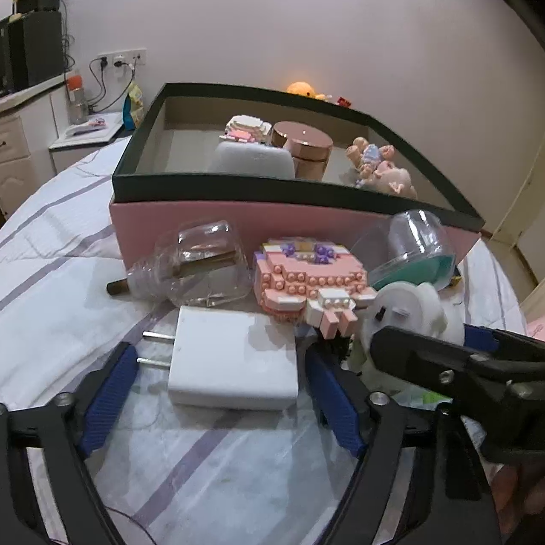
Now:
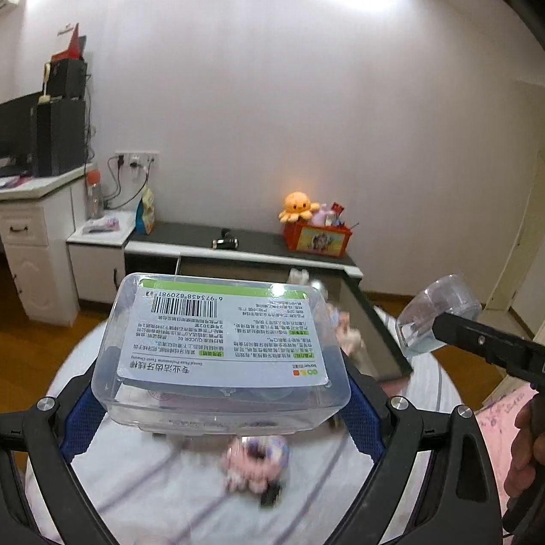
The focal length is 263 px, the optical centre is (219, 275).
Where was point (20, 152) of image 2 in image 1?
out of view
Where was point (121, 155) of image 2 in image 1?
[103, 57]
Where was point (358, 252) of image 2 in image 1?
hidden
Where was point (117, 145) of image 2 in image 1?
[99, 49]
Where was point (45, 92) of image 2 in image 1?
[16, 11]
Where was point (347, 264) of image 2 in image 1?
hidden
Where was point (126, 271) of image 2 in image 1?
hidden
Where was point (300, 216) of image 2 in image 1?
hidden
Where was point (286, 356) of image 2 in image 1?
moved
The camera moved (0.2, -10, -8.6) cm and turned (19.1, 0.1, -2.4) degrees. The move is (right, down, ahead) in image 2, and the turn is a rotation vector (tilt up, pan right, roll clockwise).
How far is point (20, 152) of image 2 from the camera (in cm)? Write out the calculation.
Same point in image 1: out of view, so can't triangulate
Estimated depth ≈ 100.9 cm
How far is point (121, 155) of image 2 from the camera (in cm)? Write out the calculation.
Same point in image 1: (103, 57)
Lens distortion: too large to triangulate
Estimated depth ≈ 121.8 cm
